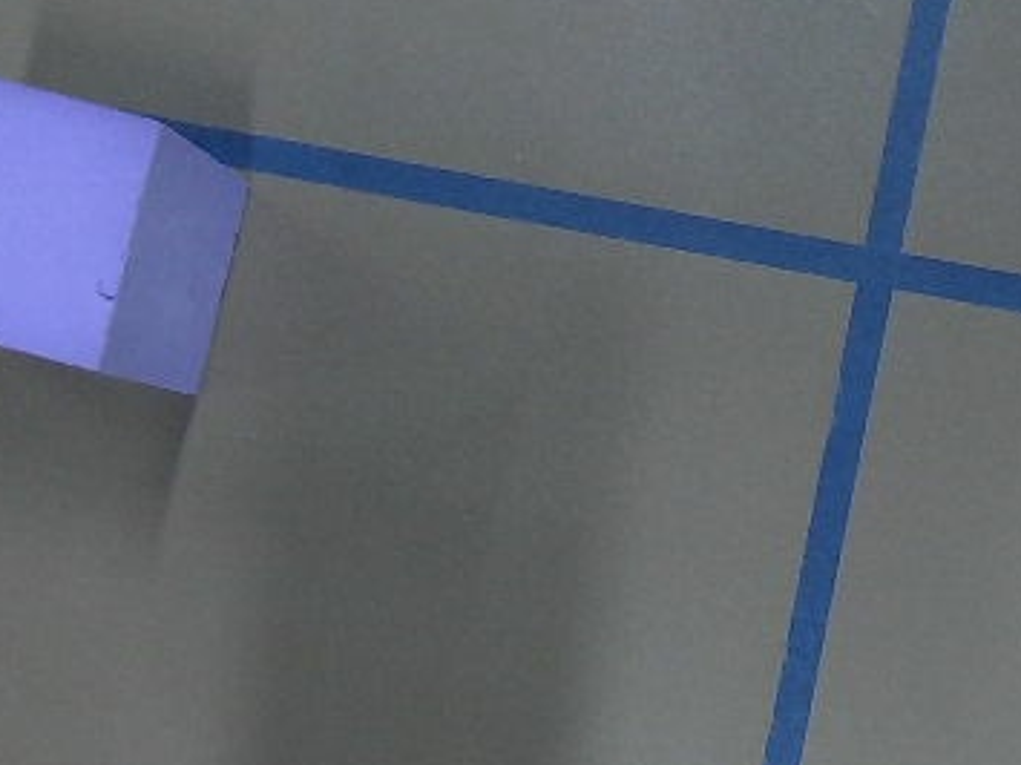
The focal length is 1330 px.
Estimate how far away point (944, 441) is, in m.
0.361
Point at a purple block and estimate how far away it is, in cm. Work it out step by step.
Position in the image: (53, 228)
Opposite edges: (24, 349), (88, 104)
Size in the image = sqrt((88 - 24)^2 + (349 - 104)^2) = 253 px
Real size ≈ 5.9 cm
Distance from the camera = focal length * real size / size in the image = 1330 * 5.9 / 253 = 31.0 cm
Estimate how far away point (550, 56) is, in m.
0.364
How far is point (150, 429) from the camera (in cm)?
36.7
